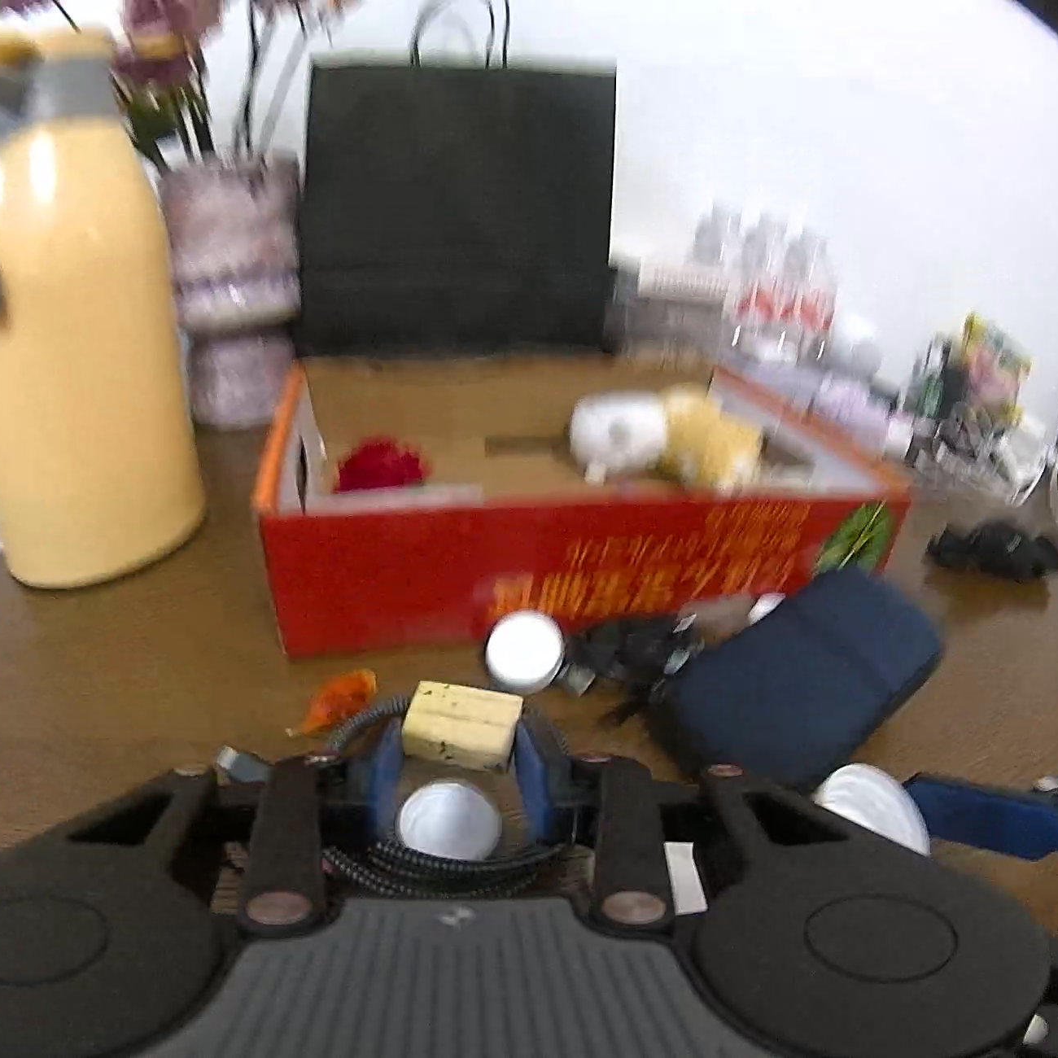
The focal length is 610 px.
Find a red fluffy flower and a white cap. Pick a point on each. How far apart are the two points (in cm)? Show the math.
Red fluffy flower: at (378, 465), depth ≈ 34.2 cm
White cap: at (527, 644), depth ≈ 23.2 cm
Gap in the image plane ≈ 11.8 cm
Depth gap = 34.2 - 23.2 = 11.0 cm
Distance = sqrt(gap in the image plane^2 + depth gap^2) = sqrt(11.8^2 + 11.0^2) = 16.1 cm
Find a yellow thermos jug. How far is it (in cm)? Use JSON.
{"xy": [61, 321], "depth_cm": 21.7}
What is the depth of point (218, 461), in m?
0.42
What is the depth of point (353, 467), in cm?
34.4
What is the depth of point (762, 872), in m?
0.06
